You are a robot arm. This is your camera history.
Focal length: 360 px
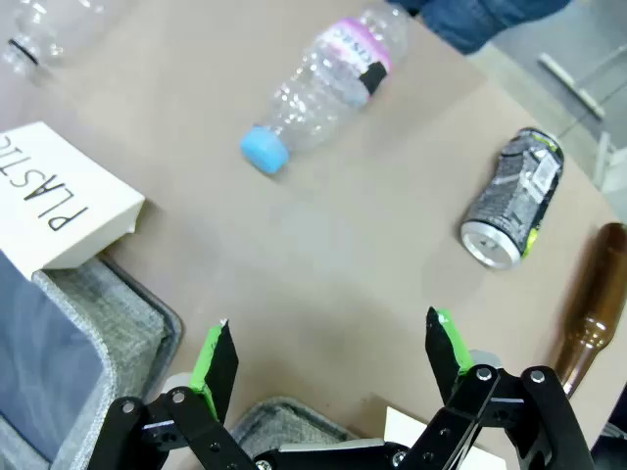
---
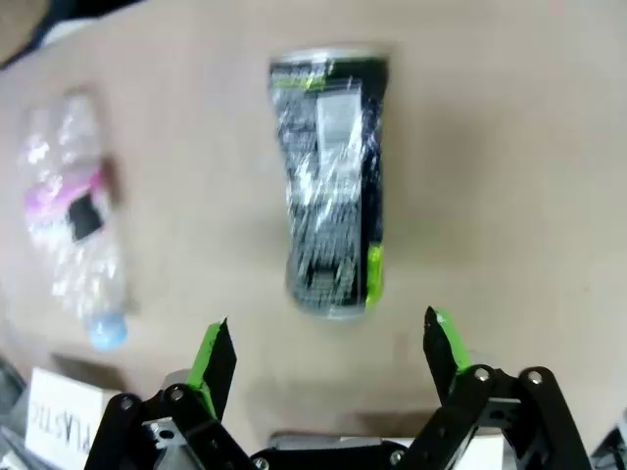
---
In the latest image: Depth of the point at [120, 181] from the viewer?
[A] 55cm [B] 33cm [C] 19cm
C
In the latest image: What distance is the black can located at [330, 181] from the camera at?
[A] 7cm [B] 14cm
B
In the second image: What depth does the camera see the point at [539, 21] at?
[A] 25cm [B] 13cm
B
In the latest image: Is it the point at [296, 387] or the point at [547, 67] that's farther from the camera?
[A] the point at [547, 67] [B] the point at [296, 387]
B
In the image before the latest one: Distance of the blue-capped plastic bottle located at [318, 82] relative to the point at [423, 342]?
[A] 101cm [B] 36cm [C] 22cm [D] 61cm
C
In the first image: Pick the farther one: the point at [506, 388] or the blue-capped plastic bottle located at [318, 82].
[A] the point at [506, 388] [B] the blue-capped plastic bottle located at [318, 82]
B
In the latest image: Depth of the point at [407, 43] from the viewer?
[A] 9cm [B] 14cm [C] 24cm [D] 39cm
B
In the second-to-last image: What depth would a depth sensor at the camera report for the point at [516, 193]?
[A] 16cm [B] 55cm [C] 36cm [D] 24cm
D
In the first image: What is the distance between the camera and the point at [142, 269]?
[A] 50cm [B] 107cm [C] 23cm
C
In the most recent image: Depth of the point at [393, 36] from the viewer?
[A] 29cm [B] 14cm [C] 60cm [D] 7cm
B
